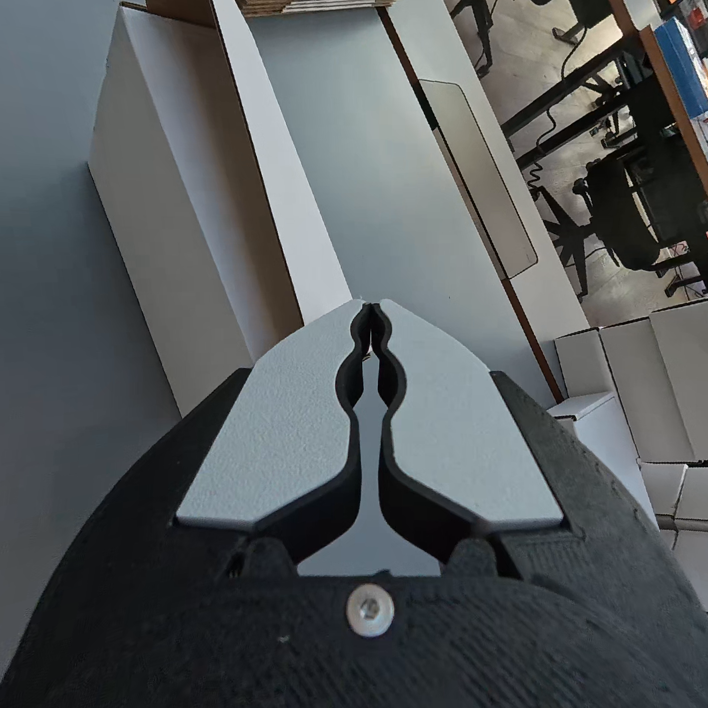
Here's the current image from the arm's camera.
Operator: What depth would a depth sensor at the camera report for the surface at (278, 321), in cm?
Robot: 15.0
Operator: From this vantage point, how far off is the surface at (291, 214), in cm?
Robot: 14.1
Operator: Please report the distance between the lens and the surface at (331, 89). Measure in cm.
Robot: 35.1
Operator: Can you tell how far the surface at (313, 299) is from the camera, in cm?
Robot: 13.9
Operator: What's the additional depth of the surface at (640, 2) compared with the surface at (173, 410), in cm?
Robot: 112.1
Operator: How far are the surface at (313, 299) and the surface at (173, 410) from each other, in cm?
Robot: 12.7
